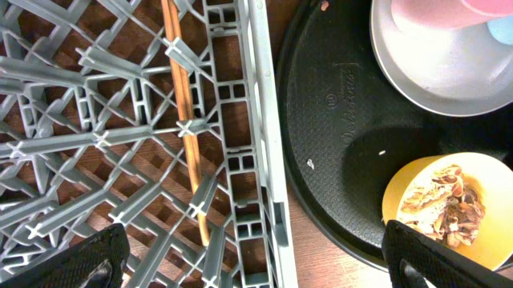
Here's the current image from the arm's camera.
1. Once the picture is given a quarter turn to the right, is the thin wooden chopstick seen at (171,19) positioned higher or lower than the pink cup seen at (478,14)?
higher
2. If columns are counted from the image's right edge, is the thin wooden chopstick seen at (171,19)'s column number minus the pink cup seen at (478,14)'s positive or negative?
positive
3. After spinning the image half a turn, is the round black tray seen at (357,131) on the left-hand side?
yes
4. Would panning the wrist camera slightly left bring the yellow bowl seen at (490,250) nearer the image centre?
no
